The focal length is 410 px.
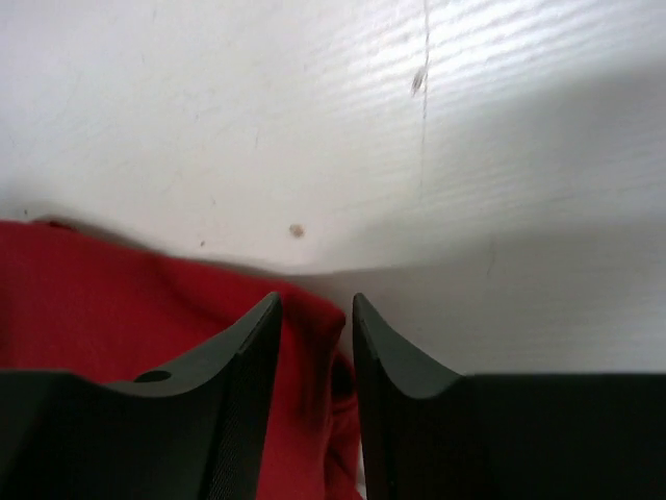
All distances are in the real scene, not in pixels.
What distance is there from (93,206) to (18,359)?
0.325 ft

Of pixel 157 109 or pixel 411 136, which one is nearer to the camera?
pixel 411 136

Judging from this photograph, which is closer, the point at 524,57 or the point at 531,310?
the point at 524,57

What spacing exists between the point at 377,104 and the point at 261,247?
79 mm

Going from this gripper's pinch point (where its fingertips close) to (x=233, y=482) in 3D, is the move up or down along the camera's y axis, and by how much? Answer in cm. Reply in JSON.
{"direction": "down", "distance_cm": 3.2}

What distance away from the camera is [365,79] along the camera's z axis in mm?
130

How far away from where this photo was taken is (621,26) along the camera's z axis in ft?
0.319

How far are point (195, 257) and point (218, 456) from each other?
14.0cm

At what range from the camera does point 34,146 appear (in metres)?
0.230

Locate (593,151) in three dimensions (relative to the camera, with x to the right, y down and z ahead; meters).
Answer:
(0.070, -0.028, 0.109)

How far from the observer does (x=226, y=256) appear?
0.625 ft

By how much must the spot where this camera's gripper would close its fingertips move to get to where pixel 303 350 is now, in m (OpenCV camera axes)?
(-0.006, 0.023, 0.021)

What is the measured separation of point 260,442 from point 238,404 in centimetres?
3.4

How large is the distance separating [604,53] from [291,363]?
5.78 inches

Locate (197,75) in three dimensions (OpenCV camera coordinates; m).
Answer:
(-0.054, -0.071, 0.159)

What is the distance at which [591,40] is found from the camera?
10.1 cm

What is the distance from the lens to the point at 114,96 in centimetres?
18.5

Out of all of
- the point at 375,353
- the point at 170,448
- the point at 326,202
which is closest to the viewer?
the point at 170,448

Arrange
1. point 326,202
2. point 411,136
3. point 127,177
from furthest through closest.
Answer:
1. point 127,177
2. point 326,202
3. point 411,136

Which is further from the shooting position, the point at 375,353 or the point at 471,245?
the point at 471,245

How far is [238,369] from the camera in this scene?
0.294 feet

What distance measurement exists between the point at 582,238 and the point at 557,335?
3.5 cm

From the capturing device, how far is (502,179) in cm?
12.2

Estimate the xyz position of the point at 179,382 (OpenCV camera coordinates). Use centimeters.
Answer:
(-2.7, 2.2, 7.1)

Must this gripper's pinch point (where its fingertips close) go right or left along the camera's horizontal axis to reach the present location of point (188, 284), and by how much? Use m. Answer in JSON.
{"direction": "left", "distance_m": 0.062}

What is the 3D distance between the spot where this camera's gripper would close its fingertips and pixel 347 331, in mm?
29

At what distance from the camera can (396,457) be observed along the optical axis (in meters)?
0.061
